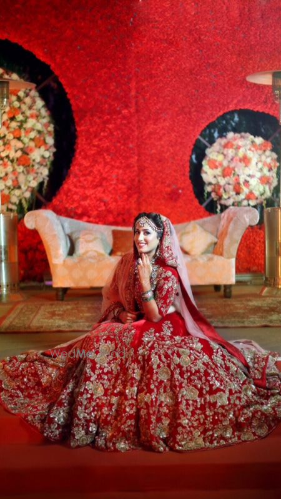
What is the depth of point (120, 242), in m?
6.984
